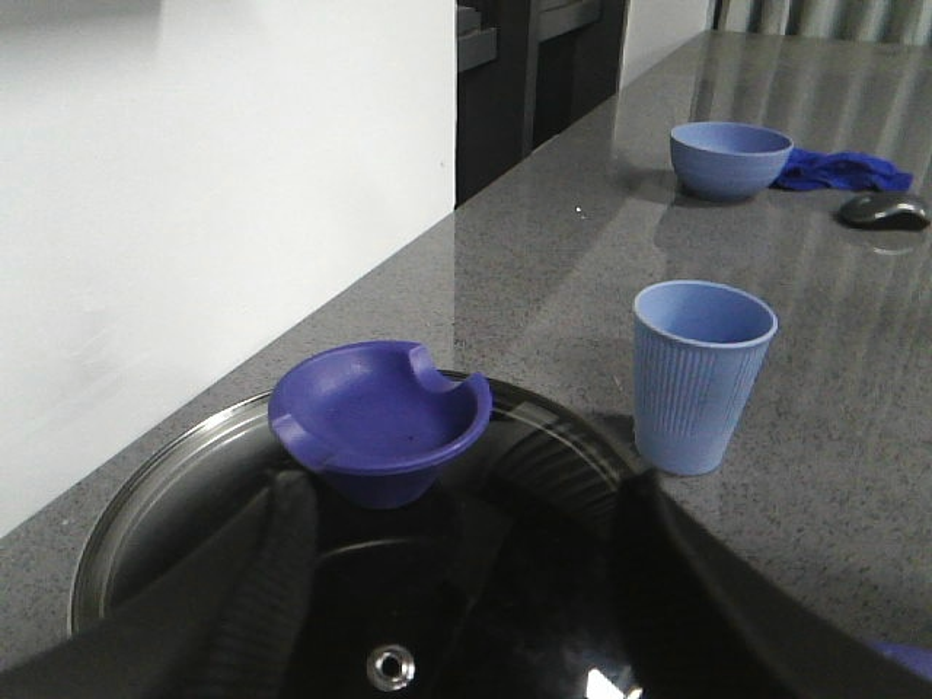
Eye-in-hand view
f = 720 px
1. Is the gripper to the left of the blue cup at (x=707, y=385) in the image? Write 1 for yes and 0 for no.
1
2. Would the blue cup at (x=707, y=385) remain out ahead of the end effector after it moves 40 cm forward? Write 1 for yes and 0 for no.
0
